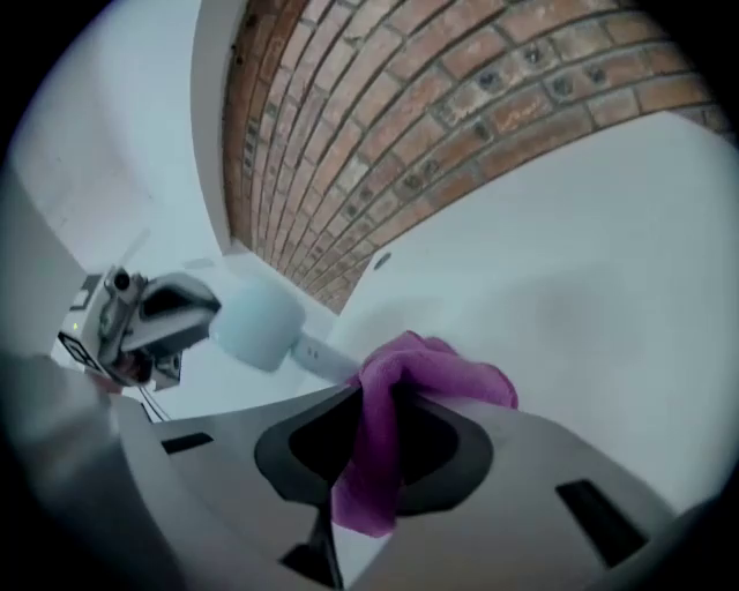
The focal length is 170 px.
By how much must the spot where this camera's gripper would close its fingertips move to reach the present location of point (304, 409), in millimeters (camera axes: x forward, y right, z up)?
(-39, -24, 3)

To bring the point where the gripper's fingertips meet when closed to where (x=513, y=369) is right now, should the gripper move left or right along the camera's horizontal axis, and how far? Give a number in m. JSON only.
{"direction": "right", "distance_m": 0.114}

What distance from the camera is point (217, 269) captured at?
3.063 ft

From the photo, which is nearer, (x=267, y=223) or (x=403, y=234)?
(x=403, y=234)

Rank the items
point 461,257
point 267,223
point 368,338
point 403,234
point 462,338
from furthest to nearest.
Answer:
point 267,223 → point 403,234 → point 368,338 → point 461,257 → point 462,338

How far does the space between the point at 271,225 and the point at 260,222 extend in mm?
85

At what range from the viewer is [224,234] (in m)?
0.812

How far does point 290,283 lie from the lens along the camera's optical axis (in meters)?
1.163

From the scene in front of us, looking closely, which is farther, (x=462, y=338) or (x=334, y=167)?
(x=334, y=167)

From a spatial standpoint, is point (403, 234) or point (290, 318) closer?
point (290, 318)

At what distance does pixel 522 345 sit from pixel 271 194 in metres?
0.795

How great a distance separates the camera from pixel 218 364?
0.766 metres

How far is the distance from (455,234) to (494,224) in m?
0.072

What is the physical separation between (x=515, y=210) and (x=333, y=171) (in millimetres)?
432

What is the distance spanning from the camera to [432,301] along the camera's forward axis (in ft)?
0.746

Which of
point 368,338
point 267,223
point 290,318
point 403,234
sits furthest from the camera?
point 267,223

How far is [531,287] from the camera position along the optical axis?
127 mm

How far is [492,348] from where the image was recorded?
13.1 cm

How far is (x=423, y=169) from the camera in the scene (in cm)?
31.6

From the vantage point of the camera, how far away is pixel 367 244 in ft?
1.892

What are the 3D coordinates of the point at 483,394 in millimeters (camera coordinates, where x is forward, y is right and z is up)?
(90, 68, -60)

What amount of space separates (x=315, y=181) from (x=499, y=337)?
0.569 meters

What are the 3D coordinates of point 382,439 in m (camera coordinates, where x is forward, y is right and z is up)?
(0.089, 0.005, -0.087)

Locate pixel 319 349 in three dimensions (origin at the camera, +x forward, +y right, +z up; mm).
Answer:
(129, -43, -40)

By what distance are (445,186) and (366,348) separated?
37.2 centimetres

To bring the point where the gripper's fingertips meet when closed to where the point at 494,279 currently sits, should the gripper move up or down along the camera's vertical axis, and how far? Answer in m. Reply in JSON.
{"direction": "up", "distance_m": 0.073}

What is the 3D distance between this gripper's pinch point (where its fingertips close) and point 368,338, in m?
0.189
